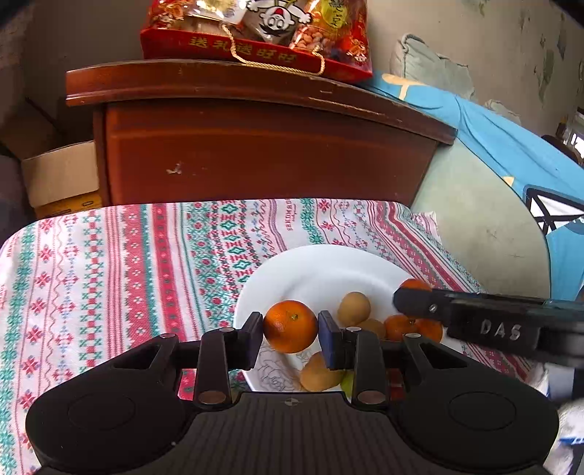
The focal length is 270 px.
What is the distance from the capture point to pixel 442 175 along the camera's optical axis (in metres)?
0.393

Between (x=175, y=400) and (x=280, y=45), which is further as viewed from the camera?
(x=280, y=45)

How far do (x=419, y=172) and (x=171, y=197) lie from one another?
36.5 cm

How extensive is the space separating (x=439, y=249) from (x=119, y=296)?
0.392 m

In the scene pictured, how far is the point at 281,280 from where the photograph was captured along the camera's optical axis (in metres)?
0.235

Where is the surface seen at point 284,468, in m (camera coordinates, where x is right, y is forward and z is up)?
(-0.002, 0.038, -0.039)

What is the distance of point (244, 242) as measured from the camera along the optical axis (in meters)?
0.267

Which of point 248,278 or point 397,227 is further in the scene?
point 397,227

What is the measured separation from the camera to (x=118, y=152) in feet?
0.612

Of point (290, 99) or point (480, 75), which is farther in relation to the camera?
point (480, 75)

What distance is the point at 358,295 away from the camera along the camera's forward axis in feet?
0.708

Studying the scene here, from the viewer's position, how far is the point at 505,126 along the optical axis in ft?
0.906

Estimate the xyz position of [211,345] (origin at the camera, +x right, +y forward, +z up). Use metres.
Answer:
(-0.029, 0.090, -0.033)

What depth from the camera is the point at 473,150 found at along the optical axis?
33.3cm

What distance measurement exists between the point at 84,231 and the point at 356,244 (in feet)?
0.976

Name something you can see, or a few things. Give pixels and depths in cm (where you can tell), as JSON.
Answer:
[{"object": "cardboard box", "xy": [61, 175]}, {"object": "red snack bag", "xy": [263, 33], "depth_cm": 31.8}, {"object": "dark wooden cabinet", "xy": [255, 145], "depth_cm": 24.4}, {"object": "white plate", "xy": [321, 266], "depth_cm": 26.3}]

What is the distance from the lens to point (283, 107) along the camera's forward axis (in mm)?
226

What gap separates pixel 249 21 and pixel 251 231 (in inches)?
12.77
